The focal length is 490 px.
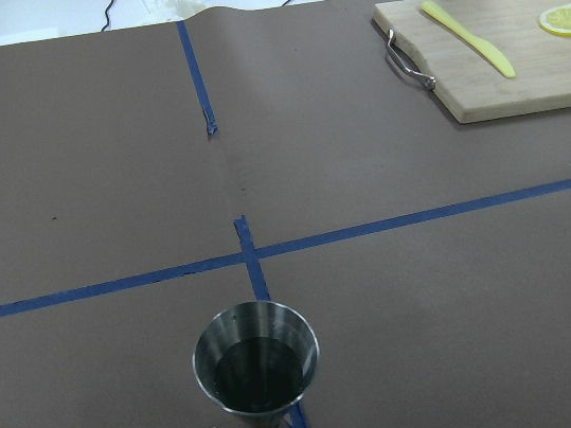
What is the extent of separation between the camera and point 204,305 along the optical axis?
33.7cm

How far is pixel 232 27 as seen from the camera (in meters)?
0.616

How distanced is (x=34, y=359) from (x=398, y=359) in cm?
23.1

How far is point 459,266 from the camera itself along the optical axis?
358 millimetres

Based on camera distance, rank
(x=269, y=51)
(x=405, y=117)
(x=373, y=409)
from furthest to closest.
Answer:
(x=269, y=51) → (x=405, y=117) → (x=373, y=409)

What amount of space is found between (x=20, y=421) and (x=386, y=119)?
0.386 m

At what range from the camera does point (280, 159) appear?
443 millimetres

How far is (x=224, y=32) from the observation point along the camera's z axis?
608mm

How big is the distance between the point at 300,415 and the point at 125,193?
0.236 m

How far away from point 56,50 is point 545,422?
0.604m

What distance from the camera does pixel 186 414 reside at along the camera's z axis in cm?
28.5

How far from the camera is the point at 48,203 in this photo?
1.331ft

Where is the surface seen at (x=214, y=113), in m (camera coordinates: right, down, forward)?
(-0.071, -0.100, 0.491)

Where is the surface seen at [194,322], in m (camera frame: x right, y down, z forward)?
(-0.061, 0.073, 0.327)

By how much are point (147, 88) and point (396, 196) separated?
0.290 meters

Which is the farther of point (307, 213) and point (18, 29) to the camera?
point (18, 29)

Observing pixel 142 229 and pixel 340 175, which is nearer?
pixel 142 229

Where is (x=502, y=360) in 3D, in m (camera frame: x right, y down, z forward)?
(0.135, 0.091, 0.307)

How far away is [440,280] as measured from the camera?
350mm

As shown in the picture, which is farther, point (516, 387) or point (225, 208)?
point (225, 208)

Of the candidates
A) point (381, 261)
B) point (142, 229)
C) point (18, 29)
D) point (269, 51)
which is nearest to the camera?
point (381, 261)

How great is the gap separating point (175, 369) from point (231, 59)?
37.5 centimetres

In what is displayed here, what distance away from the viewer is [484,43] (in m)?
0.538
